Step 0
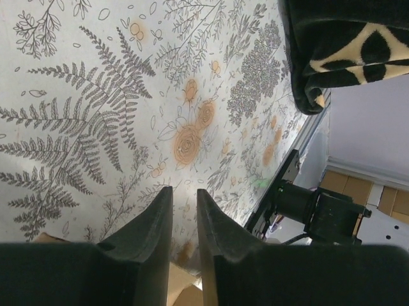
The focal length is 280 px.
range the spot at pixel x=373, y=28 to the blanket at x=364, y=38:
1.4 cm
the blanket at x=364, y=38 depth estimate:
35.5 cm
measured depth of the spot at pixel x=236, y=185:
40.5 cm
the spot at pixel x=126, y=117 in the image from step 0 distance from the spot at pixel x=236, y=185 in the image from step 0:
23.0 cm
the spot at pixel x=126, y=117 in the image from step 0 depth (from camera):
21.7 cm
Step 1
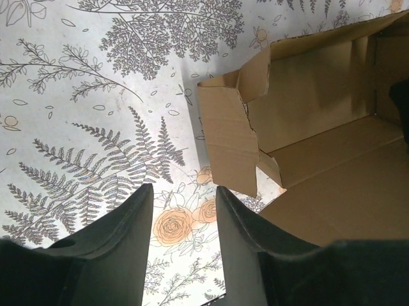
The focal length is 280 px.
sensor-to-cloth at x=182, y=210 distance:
26.0 cm
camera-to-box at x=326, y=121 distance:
30.9 cm
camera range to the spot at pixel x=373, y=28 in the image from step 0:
34.3 cm
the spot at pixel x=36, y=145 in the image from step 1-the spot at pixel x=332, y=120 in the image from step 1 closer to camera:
the spot at pixel x=36, y=145 in the image from step 1
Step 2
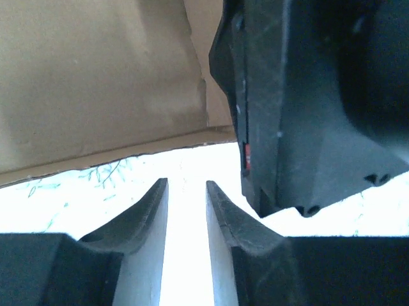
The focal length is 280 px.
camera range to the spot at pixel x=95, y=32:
15.5 cm
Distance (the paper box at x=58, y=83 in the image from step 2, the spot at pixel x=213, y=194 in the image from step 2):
10.6 cm
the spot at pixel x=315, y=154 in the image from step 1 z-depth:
28.2 cm
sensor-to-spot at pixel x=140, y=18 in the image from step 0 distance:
20.5 cm
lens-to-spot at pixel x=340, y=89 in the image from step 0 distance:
66.2 cm
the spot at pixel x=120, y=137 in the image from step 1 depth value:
21.5 cm
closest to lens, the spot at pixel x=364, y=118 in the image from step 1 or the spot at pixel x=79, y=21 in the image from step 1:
the spot at pixel x=79, y=21 in the image from step 1
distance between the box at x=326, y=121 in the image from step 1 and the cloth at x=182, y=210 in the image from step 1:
18.5 cm
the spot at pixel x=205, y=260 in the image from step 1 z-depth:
29.1 cm
